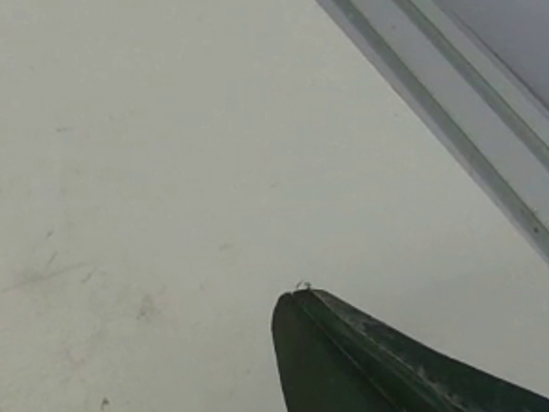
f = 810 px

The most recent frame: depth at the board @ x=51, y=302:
43 centimetres
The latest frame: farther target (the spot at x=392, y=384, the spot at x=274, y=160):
the spot at x=274, y=160
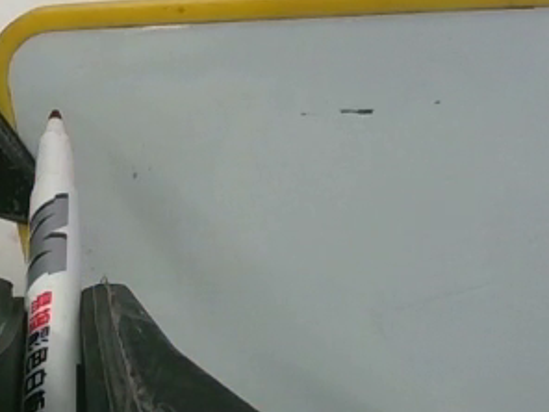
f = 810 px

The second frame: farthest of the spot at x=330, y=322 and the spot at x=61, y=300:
the spot at x=330, y=322
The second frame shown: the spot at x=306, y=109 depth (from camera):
20 centimetres
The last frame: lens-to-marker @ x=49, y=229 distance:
15 centimetres
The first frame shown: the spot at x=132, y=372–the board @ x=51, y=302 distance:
6 centimetres
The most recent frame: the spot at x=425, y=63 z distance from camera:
20 centimetres
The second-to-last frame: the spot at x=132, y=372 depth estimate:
41 centimetres
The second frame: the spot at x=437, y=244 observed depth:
22 centimetres
